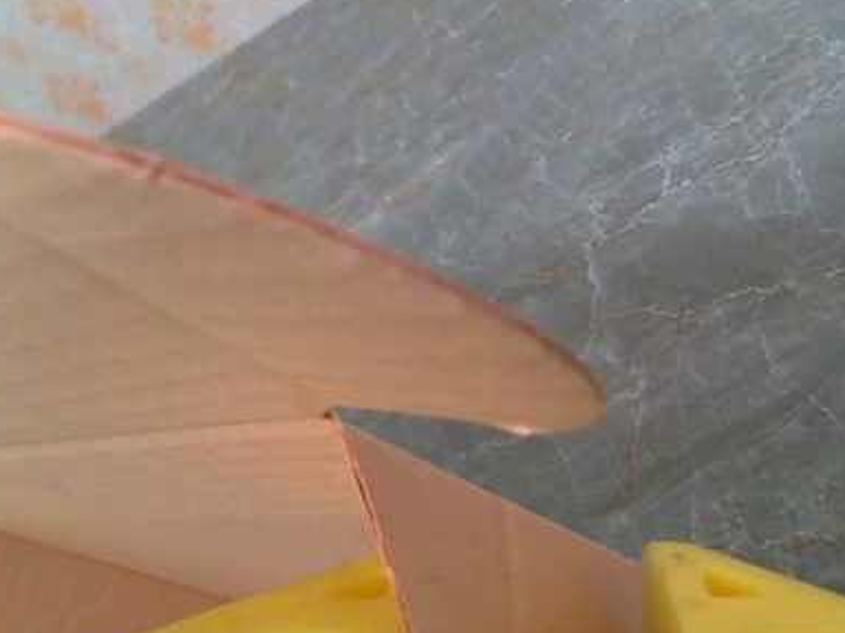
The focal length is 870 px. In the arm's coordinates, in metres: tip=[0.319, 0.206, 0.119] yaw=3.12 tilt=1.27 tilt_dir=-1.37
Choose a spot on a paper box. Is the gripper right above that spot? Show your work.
Paper box: at (73, 356)
Spot straight below the gripper: (548, 584)
Offset right in the picture ≈ -0.015 m
Offset up in the picture ≈ 0.008 m
Picture right, in the arm's axes = (cos(yaw), sin(yaw)) = (cos(3.12), sin(3.12)) = (-1.000, 0.022)
Picture up, in the arm's axes = (-sin(yaw), cos(yaw)) = (-0.022, -1.000)
Move = offset right × picture right + offset up × picture up = -0.015 × (-1.000, 0.022) + 0.008 × (-0.022, -1.000) = (0.015, -0.008) m
Goal = tip + move = (0.319, 0.206) + (0.015, -0.008) = (0.334, 0.198) m
Length of the move = √(0.015² + (-0.008)²) = 0.017 m
Lined up (within 0.02 m)? 0.017 < 0.02, so yes
